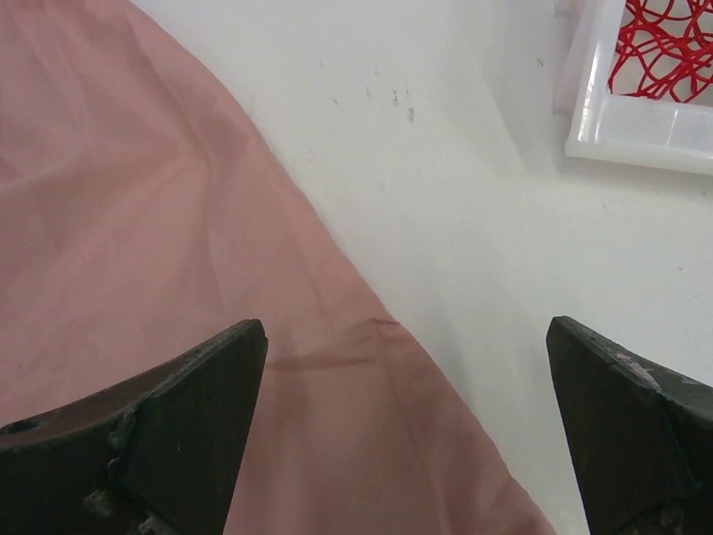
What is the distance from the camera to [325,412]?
0.593 ft

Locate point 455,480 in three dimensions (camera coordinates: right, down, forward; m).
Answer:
(0.034, 0.074, 0.168)

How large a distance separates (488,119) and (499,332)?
0.409 ft

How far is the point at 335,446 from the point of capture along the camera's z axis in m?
0.176

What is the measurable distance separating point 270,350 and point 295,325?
0.013 m

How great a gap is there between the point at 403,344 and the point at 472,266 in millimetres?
56

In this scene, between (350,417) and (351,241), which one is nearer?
(350,417)

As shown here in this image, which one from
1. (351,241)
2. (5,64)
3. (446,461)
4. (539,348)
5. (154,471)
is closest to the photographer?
(154,471)

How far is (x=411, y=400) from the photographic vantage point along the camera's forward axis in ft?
0.593

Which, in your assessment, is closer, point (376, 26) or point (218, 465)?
point (218, 465)

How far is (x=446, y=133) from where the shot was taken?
0.857ft

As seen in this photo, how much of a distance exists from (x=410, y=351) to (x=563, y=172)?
0.426 ft

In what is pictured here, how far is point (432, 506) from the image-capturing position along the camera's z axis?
0.165 m

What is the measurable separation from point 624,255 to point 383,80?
6.46 inches

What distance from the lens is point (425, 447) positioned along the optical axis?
17.4cm

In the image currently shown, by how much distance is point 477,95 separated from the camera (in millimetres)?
274

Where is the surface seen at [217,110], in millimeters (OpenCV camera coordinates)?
(-66, -75, 245)

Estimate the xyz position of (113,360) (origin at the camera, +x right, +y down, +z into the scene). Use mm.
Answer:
(-91, 35, 198)

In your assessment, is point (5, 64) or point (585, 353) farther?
point (5, 64)

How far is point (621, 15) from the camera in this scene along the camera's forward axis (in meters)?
0.192

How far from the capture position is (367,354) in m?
0.186

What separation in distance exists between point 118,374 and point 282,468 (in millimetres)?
73

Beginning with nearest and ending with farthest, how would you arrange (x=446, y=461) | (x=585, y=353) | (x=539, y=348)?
(x=585, y=353), (x=446, y=461), (x=539, y=348)
